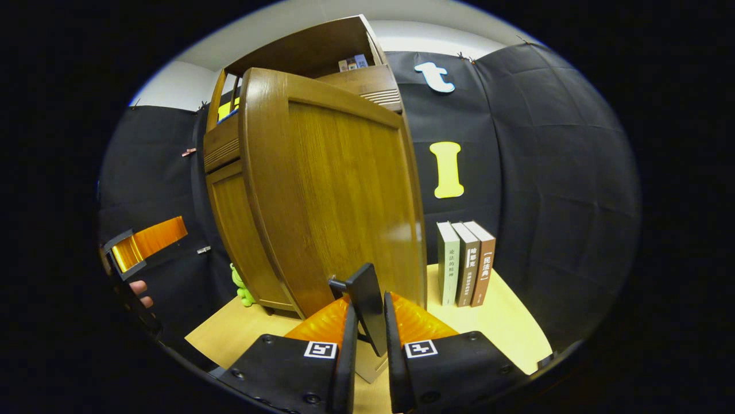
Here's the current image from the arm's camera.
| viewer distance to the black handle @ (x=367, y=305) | 11.1 centimeters |
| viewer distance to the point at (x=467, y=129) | 77.6 centimeters |
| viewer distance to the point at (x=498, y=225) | 83.7 centimeters |
